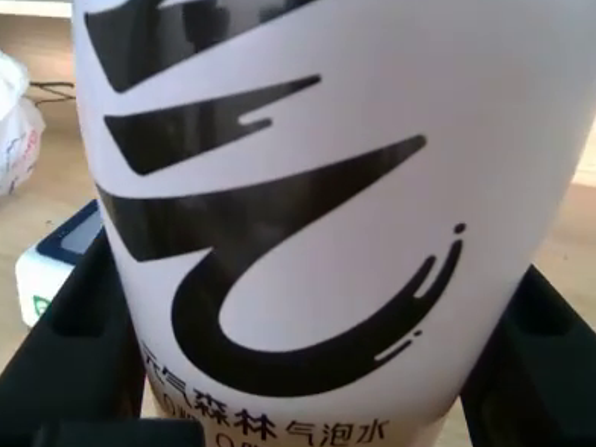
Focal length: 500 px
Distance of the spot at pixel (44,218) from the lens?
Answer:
481 mm.
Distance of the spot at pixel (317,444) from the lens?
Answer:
80 mm.
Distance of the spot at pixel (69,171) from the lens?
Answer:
575 mm.
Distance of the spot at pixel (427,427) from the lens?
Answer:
88 mm.
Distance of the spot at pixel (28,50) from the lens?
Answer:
787 mm.
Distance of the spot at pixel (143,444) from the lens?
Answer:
60 mm.
